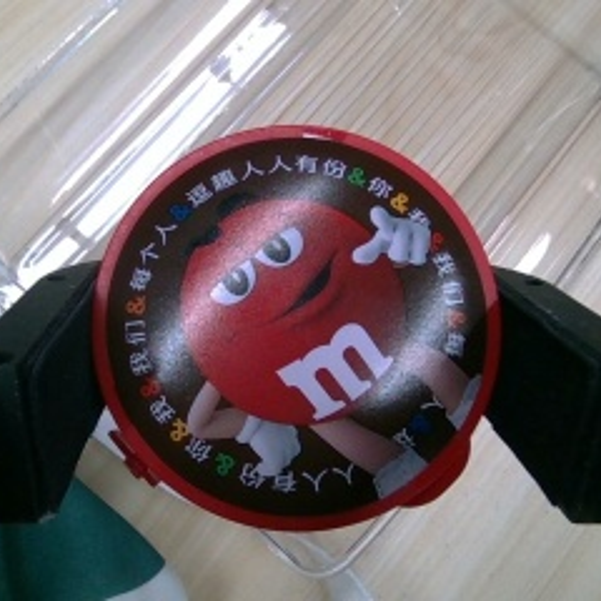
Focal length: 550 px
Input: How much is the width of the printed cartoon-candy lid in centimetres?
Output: approx. 5.7 cm
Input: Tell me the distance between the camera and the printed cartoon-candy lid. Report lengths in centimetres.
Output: approx. 7.4 cm
